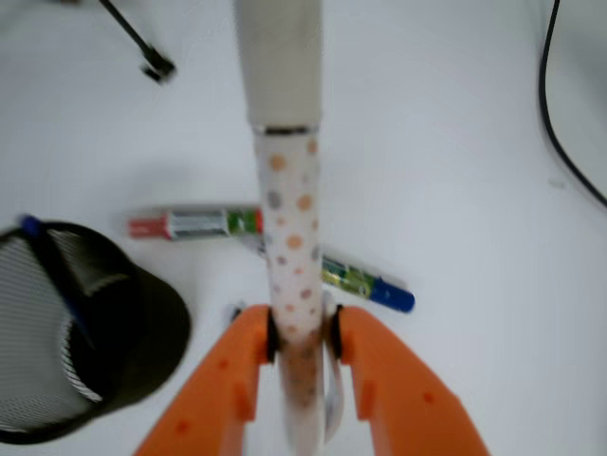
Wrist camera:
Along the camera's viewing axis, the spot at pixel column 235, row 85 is 33 centimeters out.
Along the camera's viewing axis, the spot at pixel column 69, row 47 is 32 centimeters out.
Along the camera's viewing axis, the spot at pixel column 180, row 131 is 31 centimeters out.
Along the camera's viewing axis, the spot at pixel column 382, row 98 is 34 centimeters out.
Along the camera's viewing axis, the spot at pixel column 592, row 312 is 29 centimeters out.
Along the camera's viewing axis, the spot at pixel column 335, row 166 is 31 centimeters out.
